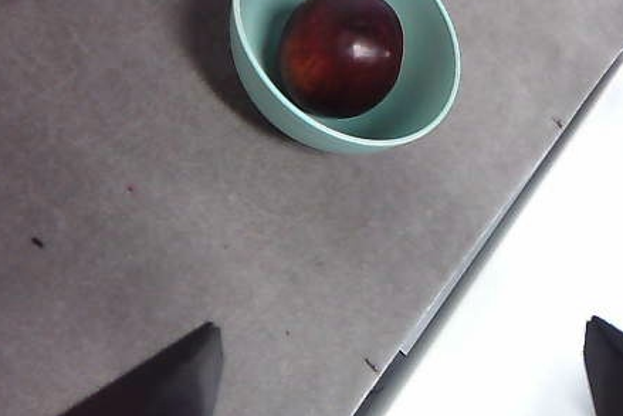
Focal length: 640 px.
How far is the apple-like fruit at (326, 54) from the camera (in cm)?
32.0
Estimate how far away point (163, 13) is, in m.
0.327
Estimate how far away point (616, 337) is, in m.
0.110
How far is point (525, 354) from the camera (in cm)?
37.0
